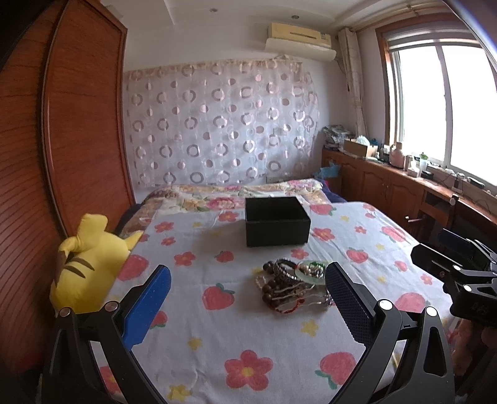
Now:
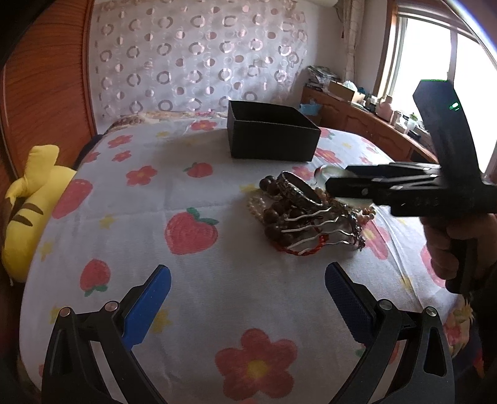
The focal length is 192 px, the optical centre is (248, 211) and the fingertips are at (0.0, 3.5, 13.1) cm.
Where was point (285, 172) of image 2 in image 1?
[280, 259]
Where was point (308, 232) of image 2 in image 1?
[292, 298]
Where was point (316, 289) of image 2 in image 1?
[290, 332]
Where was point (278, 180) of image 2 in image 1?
[274, 265]
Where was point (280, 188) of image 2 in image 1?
[275, 271]
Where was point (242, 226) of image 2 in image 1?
[250, 294]
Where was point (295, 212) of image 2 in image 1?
[283, 285]
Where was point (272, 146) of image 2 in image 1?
[274, 237]
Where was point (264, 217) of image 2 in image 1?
[262, 289]
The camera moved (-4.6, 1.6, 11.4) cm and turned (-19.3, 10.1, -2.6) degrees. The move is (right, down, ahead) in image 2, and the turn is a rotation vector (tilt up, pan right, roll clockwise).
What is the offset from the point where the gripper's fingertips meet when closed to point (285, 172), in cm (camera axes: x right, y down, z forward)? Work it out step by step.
Match in image 1: (280, 259)
Lens distortion: small
Without the rotation = (280, 259) rotated by (19.3, -10.1, 2.6) degrees = (245, 194)
Shift in x = 245 - 285 = -40 px
Pixels from centre = 245 - 248 = -3 px
Depth = (focal length · move right - pixels from centre · move ahead) / shift = (192 · (-4.6) - (-3) · 11.4) / (-40) = (-883.2 - (-34.2)) / (-40) = -849 / (-40) = 21.2 cm
Right of the camera ≈ 4.3 cm
Down from the camera ≈ -4.4 cm
Offset = (right, down, depth) - fingertips = (4.3, -4.4, 21.2) - (0.0, 3.5, 13.1) = (4.3, -7.9, 8.1) cm
Between the fingers? no
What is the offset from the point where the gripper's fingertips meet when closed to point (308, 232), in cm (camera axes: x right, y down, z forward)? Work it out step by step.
Match in image 1: (292, 298)
Lens distortion: small
Without the rotation = (292, 298) rotated by (19.3, -10.1, 2.6) degrees = (253, 228)
Shift in x = 253 - 308 = -55 px
Pixels from centre = 253 - 248 = 5 px
Depth = (focal length · move right - pixels from centre · move ahead) / shift = (192 · (-4.6) - 5 · 11.4) / (-55) = (-883.2 - 57) / (-55) = -940.2 / (-55) = 17.1 cm
Right of the camera ≈ 5.6 cm
Down from the camera ≈ 2.0 cm
Offset = (right, down, depth) - fingertips = (5.6, 2.0, 17.1) - (0.0, 3.5, 13.1) = (5.6, -1.5, 4.0) cm
Between the fingers? no
